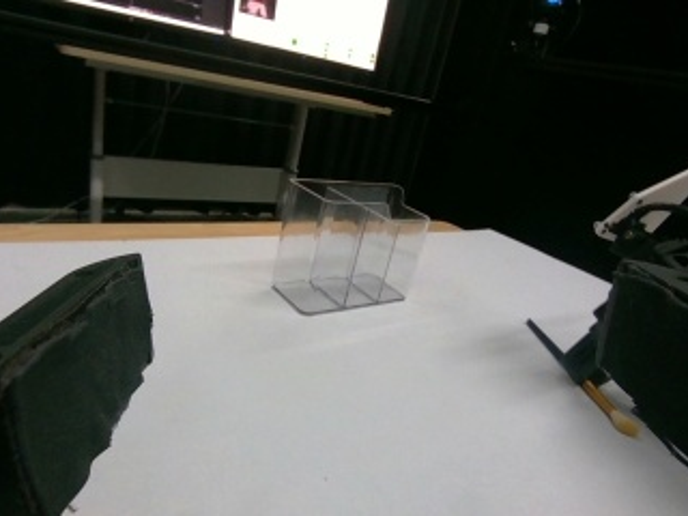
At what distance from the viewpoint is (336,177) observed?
8.817 feet

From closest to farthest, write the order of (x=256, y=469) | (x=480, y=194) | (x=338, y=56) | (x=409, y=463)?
(x=256, y=469) < (x=409, y=463) < (x=480, y=194) < (x=338, y=56)

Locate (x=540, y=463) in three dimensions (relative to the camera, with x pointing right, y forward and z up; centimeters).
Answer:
(12.1, 29.0, -12.7)

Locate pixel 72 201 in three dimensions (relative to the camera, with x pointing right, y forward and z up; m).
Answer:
(-1.213, 2.037, 0.254)

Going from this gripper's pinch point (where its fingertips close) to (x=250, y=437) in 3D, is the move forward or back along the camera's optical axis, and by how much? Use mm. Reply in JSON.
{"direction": "forward", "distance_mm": 139}

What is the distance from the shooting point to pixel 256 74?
120.4 cm

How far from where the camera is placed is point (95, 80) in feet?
4.708

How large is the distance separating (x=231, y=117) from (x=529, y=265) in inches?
62.88

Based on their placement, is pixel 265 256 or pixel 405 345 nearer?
pixel 405 345

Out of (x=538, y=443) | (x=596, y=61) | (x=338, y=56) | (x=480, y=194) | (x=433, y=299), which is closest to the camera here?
(x=538, y=443)

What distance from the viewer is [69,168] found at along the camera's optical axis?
6.456 feet

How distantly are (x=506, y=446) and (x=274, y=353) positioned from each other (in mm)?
164

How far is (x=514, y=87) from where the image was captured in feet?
4.670

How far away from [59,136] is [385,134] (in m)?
1.662

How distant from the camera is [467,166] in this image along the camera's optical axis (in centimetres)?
159.4

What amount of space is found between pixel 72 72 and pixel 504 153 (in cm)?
166.8

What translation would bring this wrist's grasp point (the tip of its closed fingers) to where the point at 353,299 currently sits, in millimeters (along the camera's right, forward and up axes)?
(2, 307, -30)

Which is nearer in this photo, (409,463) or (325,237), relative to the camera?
(409,463)

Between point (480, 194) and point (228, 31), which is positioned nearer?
point (480, 194)

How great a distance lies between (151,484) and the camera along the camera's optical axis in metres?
0.211

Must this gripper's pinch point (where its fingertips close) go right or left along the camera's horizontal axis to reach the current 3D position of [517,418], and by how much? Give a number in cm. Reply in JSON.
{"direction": "right", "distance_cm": 11.4}

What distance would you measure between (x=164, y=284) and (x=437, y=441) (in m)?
0.248

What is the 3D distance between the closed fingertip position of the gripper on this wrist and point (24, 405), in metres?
0.074

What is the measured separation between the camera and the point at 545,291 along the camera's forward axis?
1.909 ft

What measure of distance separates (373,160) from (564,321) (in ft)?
7.678

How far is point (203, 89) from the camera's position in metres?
1.895

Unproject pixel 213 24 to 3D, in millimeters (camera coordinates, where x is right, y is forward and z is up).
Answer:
(-489, 1733, 876)
